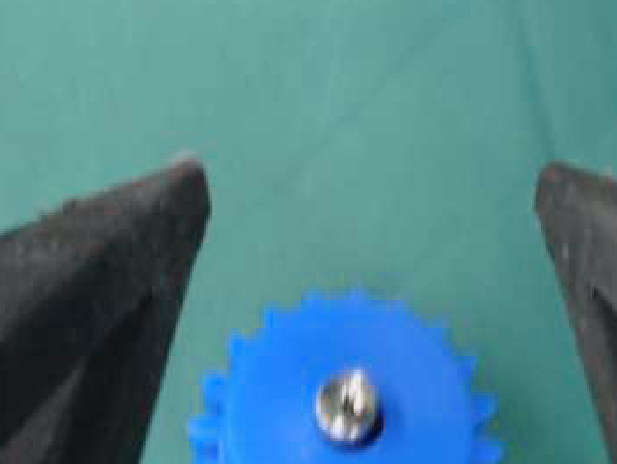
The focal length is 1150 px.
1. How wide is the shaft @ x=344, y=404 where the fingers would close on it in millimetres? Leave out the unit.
12
